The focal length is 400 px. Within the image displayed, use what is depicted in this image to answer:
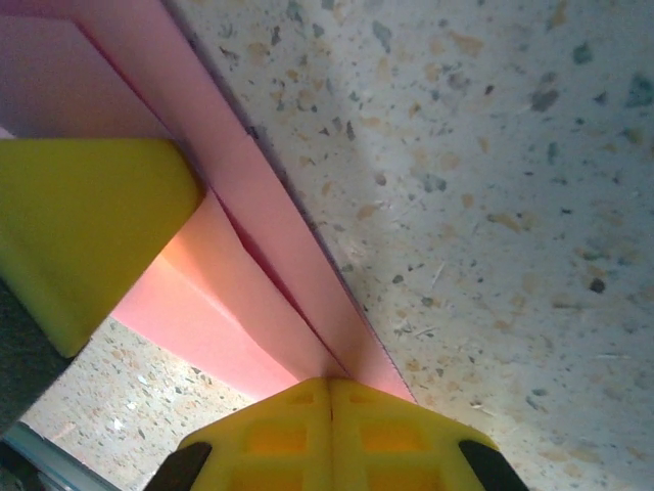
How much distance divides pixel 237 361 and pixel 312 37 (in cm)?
7.9

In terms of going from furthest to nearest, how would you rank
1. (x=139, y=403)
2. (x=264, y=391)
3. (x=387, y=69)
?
(x=139, y=403) > (x=264, y=391) > (x=387, y=69)

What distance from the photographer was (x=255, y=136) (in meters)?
0.07

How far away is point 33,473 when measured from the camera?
0.28 metres

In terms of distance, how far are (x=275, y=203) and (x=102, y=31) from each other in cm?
5.0

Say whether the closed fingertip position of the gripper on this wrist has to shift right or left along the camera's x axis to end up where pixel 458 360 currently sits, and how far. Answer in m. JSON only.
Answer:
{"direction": "right", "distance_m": 0.022}

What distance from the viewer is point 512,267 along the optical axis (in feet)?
0.20

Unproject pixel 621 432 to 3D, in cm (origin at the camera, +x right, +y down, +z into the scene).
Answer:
(4.7, 2.9, 6.4)

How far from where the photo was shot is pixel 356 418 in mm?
71

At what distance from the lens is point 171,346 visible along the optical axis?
0.389 ft

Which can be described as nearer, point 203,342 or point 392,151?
point 392,151

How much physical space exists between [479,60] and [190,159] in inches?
2.23

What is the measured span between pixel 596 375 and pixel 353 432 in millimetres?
40

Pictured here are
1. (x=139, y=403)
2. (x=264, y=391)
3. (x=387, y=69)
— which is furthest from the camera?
(x=139, y=403)

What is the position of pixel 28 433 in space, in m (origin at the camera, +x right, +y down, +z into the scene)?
(-0.194, 0.118, 0.255)

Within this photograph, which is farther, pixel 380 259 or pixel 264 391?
pixel 264 391

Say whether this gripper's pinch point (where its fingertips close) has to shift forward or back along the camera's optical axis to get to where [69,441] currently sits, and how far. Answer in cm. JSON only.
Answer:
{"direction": "forward", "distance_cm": 12.0}

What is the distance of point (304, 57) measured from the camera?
64mm

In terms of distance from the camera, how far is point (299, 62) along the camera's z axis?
0.07 metres

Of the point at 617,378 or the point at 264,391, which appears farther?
the point at 264,391

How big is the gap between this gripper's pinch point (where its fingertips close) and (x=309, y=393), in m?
0.01

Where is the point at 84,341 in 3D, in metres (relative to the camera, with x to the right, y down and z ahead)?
(-0.038, 0.014, 0.061)

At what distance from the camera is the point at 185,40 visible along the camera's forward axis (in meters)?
0.07

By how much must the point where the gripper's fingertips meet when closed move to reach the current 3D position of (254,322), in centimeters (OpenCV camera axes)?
(-1.9, -1.7, 0.1)

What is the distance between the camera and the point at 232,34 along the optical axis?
68 mm

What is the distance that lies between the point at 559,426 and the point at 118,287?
0.08 meters
